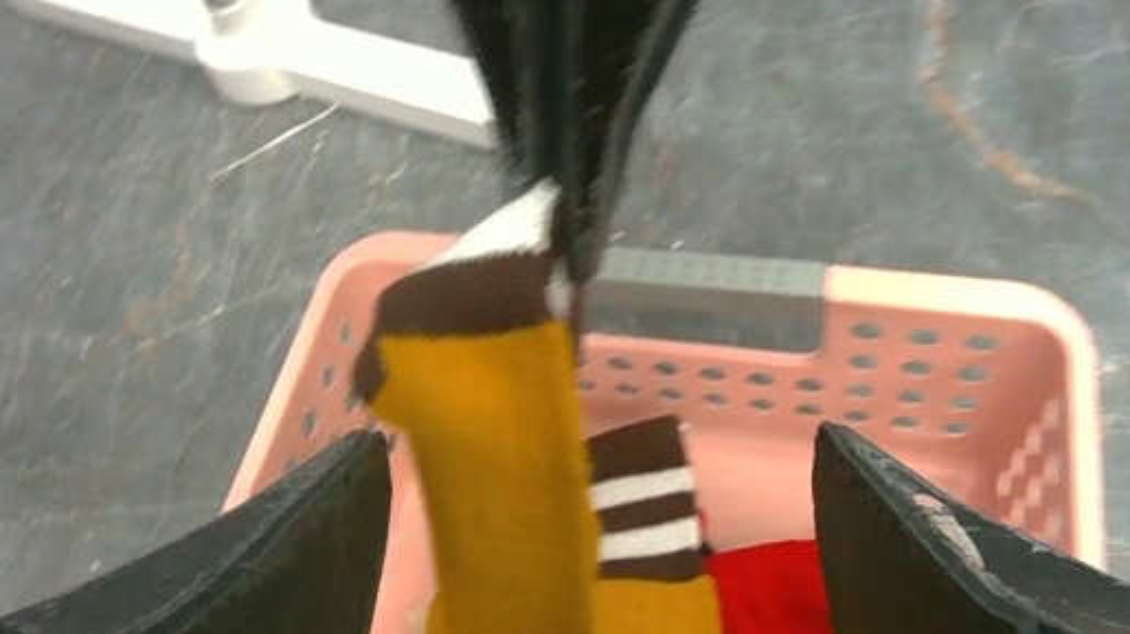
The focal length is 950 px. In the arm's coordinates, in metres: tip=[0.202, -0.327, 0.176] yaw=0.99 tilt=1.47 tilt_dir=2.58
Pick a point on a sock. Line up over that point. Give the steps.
Sock: pixel (769, 575)
Where the gripper would land: (599, 450)
Gap right in the picture ≈ 0.021 m
Gap up in the picture ≈ 0.023 m (measured parallel to the ground, though from here the point appears below the landing spot)
Picture right, in the arm's axes = (cos(yaw), sin(yaw)) = (cos(0.99), sin(0.99)) = (0.549, 0.836)
Picture up, in the arm's axes = (-sin(yaw), cos(yaw)) = (-0.836, 0.549)
Move = gap right × picture right + gap up × picture up = 0.021 × (0.549, 0.836) + 0.023 × (-0.836, 0.549) = (-0.008, 0.030) m
Goal = tip + move = (0.202, -0.327) + (-0.008, 0.030) = (0.194, -0.297) m
Length of the move = √((-0.008)² + 0.030²) = 0.031 m
Lined up before the move (within 0.02 m)? 0.031 ≥ 0.02, so no
